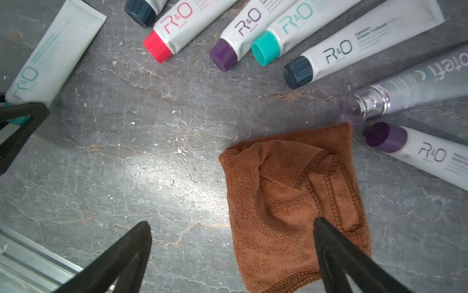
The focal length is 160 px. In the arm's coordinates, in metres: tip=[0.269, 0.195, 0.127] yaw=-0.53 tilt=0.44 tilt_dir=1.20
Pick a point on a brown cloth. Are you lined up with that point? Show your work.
Brown cloth: at (286, 193)
Spot straight below the gripper: (237, 193)
Offset right in the image ≈ 0.050 m
Offset up in the image ≈ 0.002 m
Image right, in the arm's axes = (cos(yaw), sin(yaw)) = (cos(-0.53), sin(-0.53)) = (0.863, -0.506)
Image up, in the arm's axes = (-sin(yaw), cos(yaw)) = (0.506, 0.863)
Move = offset right × image right + offset up × image up = 0.050 × (0.863, -0.506) + 0.002 × (0.506, 0.863) = (0.044, -0.024) m
Target = tip + move = (0.269, 0.195) + (0.044, -0.024) = (0.313, 0.171) m
Distance to move = √(0.044² + (-0.024)²) = 0.050 m
Lined up (within 0.02 m)? 0.050 ≥ 0.02, so no
